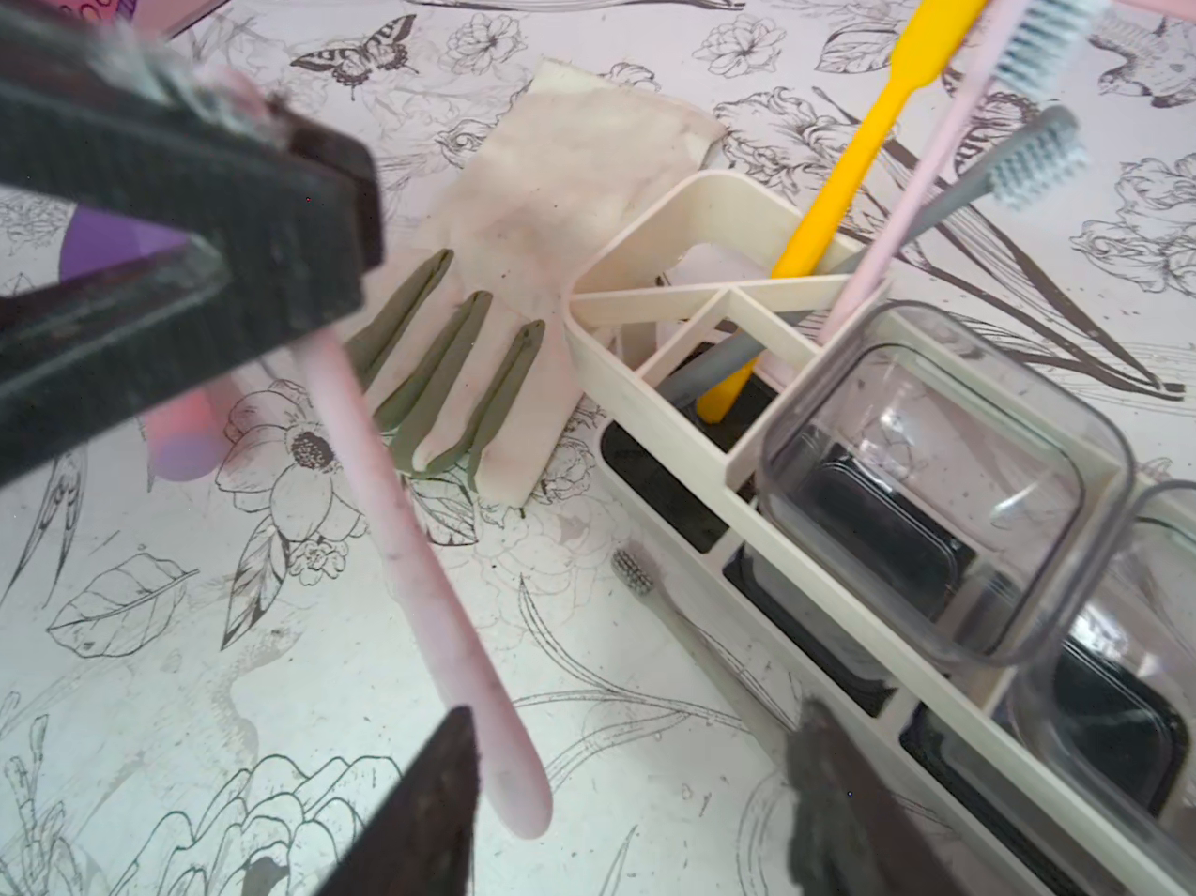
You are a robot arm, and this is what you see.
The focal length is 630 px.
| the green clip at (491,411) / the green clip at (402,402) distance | 4 cm |
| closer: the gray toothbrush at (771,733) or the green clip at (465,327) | The gray toothbrush |
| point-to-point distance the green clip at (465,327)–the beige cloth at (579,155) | 12 cm |
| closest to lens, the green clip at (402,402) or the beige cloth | The green clip |
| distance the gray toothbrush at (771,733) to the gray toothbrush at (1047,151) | 20 cm |
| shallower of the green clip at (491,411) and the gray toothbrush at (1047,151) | The gray toothbrush |
